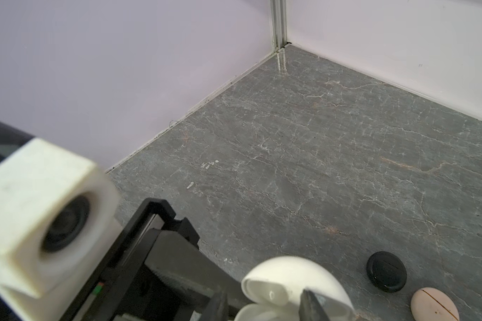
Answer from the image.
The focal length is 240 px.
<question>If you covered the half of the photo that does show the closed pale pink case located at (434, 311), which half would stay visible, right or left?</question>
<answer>left</answer>
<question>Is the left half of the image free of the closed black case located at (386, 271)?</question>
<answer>yes</answer>
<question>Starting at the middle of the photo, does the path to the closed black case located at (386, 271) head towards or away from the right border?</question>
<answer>towards</answer>
